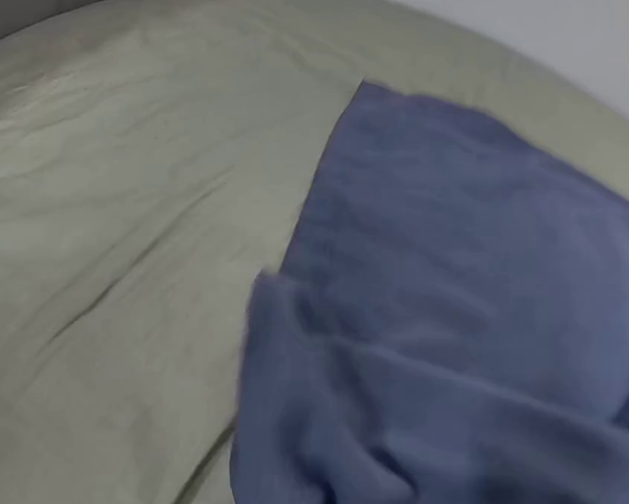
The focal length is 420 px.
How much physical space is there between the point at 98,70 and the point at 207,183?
0.20m

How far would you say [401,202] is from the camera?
0.25m

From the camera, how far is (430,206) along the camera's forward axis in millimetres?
251

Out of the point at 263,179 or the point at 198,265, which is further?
the point at 263,179

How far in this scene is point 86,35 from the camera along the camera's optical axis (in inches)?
15.63

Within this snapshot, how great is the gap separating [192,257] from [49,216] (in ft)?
0.25

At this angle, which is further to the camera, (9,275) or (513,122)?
(513,122)

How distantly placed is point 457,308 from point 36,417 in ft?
0.60

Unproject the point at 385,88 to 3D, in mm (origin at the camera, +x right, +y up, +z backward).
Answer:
(61, 149, -367)

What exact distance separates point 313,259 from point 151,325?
7.8 cm

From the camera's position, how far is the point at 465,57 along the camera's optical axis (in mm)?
591

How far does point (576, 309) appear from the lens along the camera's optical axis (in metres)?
0.22

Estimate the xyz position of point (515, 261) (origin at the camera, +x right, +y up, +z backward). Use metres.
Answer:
(0.118, 0.000, -0.235)

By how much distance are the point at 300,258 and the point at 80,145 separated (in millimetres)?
151

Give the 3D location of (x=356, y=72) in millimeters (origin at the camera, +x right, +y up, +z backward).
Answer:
(38, 172, -388)

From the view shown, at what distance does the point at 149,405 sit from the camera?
12.2 cm

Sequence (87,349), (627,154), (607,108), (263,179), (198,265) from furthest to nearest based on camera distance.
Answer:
(607,108), (627,154), (263,179), (198,265), (87,349)

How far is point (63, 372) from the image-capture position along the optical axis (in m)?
0.12

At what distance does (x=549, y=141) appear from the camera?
1.349 ft

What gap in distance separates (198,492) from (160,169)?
166 mm

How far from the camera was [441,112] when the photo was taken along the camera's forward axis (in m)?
0.35

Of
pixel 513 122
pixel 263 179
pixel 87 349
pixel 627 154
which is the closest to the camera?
pixel 87 349
